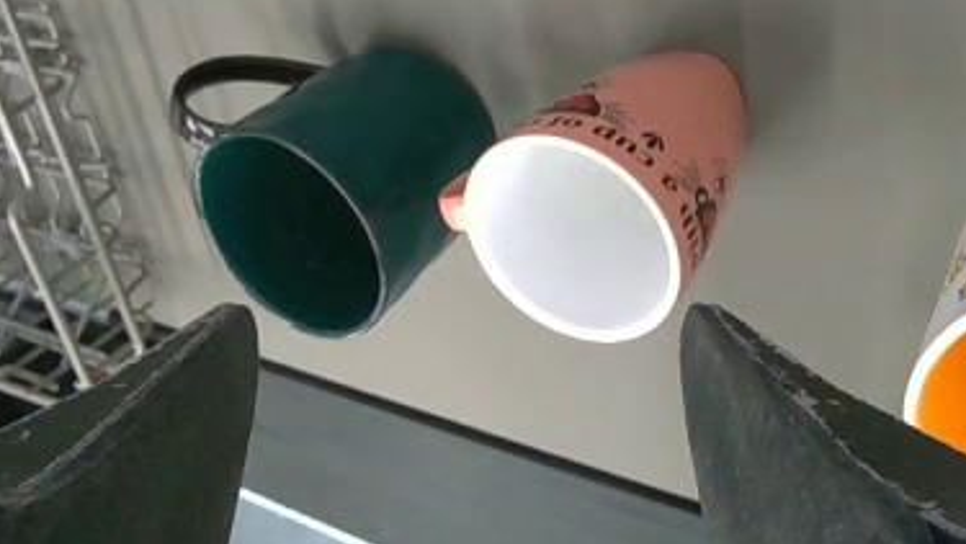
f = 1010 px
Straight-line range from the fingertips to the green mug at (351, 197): 19.3 centimetres.
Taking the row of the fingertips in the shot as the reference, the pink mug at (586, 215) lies above it.
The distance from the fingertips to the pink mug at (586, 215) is 14.3 centimetres.
